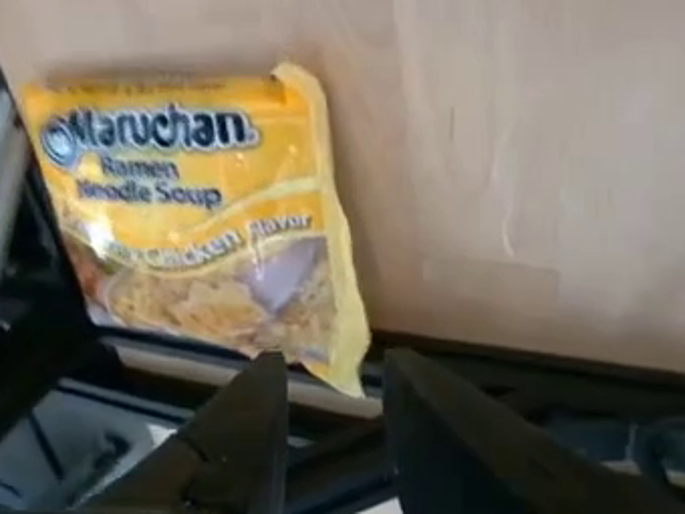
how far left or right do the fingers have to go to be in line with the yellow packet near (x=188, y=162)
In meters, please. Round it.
left: 0.04m

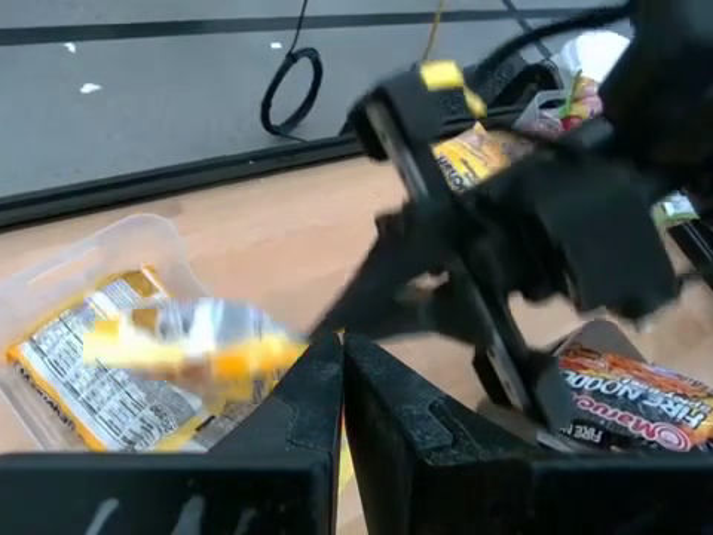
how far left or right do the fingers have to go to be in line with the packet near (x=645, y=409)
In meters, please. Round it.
right: 0.24m

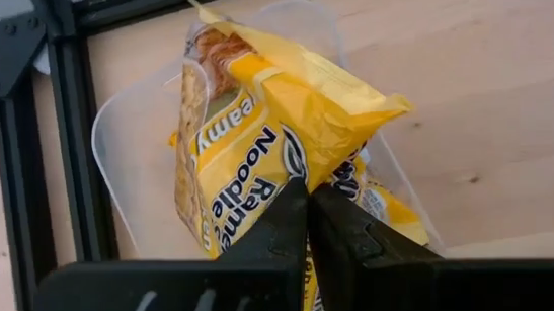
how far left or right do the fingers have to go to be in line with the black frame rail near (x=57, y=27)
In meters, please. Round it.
left: 0.17m

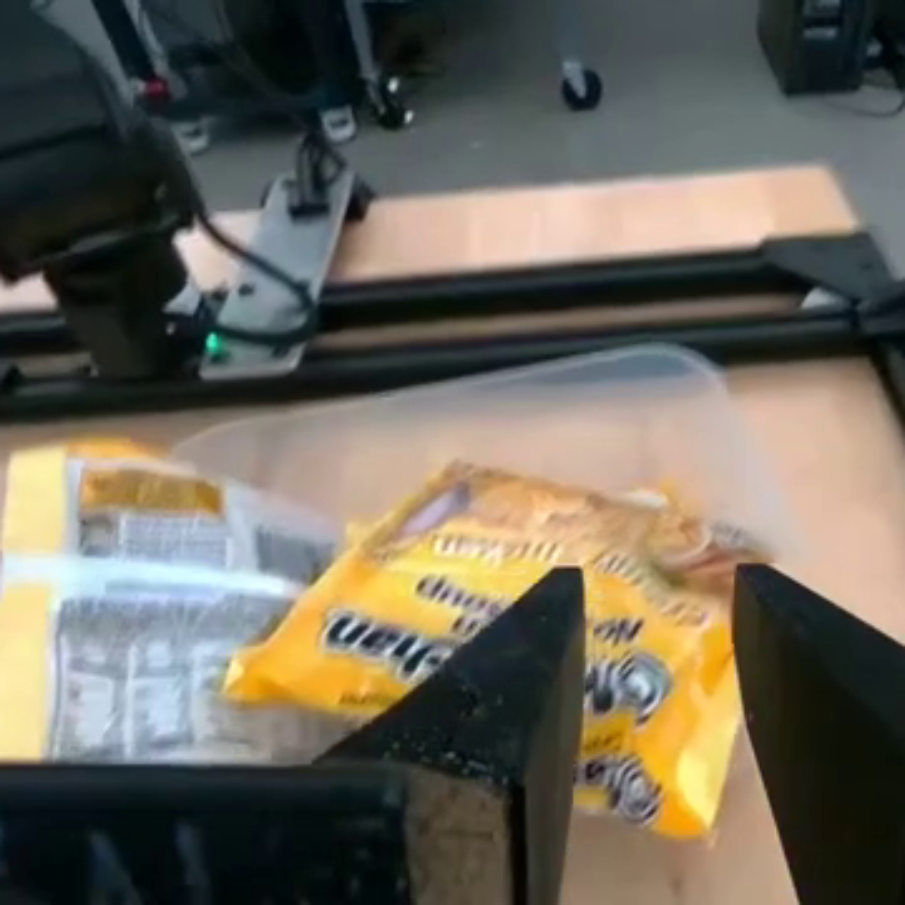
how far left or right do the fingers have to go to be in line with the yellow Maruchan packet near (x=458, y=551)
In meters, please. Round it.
left: 0.05m

